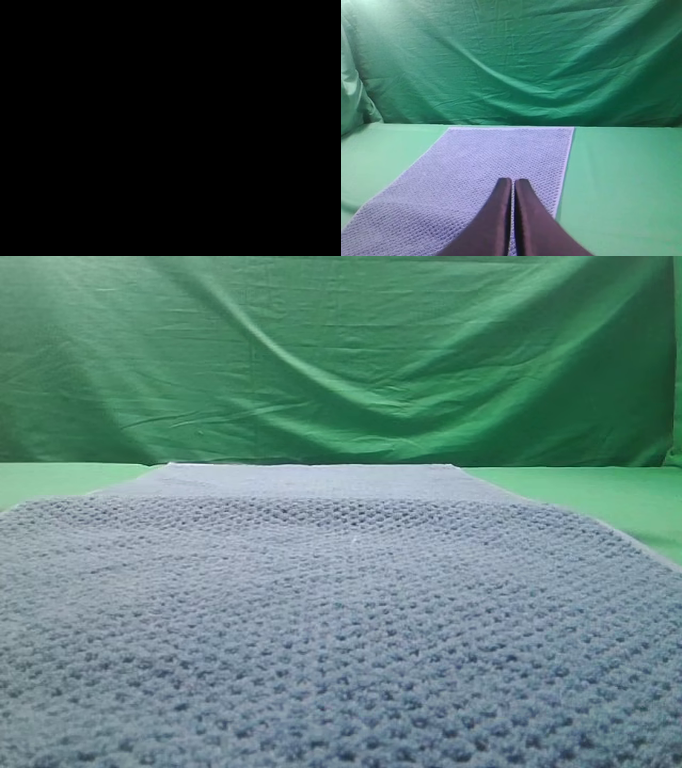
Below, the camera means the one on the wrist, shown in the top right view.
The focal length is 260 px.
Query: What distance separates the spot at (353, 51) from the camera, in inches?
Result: 36.6
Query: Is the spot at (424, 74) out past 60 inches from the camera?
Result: No.
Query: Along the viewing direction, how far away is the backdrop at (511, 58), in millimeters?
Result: 759
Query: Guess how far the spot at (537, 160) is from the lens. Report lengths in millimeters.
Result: 620
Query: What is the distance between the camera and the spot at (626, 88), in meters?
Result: 0.681
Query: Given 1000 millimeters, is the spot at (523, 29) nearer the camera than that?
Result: Yes.
